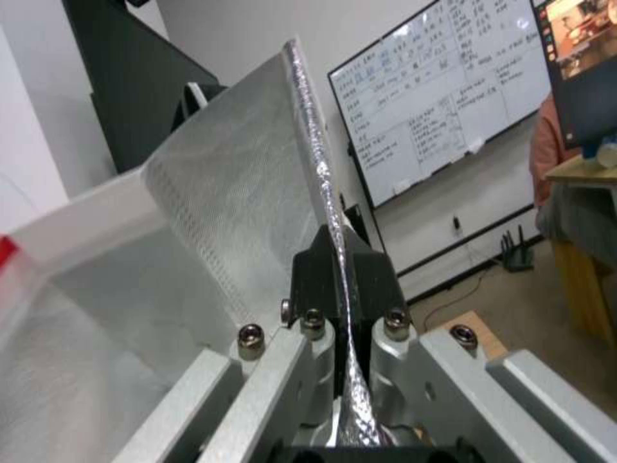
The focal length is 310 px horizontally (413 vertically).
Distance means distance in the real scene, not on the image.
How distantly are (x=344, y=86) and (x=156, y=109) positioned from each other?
1.696 metres

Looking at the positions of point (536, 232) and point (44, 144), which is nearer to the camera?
point (44, 144)

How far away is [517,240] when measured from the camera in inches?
106.34

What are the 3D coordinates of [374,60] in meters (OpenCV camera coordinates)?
(0.494, -0.982, 2.369)

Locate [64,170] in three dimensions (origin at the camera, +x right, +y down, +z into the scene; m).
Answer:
(-0.655, -0.125, 0.828)

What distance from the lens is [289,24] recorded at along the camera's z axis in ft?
8.569

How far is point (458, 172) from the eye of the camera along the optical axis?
2.696 m

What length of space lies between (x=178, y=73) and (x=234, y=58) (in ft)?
5.258

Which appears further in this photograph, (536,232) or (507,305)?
(536,232)

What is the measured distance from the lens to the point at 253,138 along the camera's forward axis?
191mm

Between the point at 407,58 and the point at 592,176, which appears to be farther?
the point at 407,58

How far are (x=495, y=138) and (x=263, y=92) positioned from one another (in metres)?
2.683

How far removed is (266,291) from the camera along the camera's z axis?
211mm

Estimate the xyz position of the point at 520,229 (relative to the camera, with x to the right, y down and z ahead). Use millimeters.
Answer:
(1823, -21, 2680)

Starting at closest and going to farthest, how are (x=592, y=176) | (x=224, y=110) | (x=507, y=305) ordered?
1. (x=224, y=110)
2. (x=592, y=176)
3. (x=507, y=305)

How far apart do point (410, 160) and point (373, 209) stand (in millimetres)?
402

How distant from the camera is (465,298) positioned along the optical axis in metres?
2.534

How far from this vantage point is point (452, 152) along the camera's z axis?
240.0cm

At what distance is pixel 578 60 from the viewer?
0.908 m

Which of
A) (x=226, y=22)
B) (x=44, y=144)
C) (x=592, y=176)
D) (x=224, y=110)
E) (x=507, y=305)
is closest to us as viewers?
(x=224, y=110)

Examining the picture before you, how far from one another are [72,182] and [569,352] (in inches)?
85.83

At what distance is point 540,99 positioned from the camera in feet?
7.567

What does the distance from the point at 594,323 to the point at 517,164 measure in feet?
4.511
